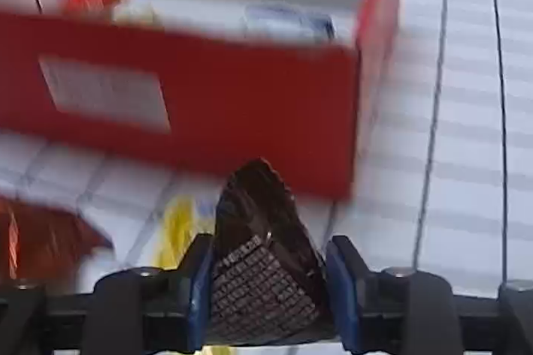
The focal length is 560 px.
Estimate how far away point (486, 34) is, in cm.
43.9
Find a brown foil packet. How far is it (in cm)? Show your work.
Pixel: (266, 271)
Edges: (213, 252), (316, 252)
Size in the image = 316 - 213 = 103 px
Real size ~ 2.2 cm
Depth = focal length * real size / size in the image = 560 * 2.2 / 103 = 12.0 cm
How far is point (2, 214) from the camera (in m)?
0.232
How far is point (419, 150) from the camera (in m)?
0.339
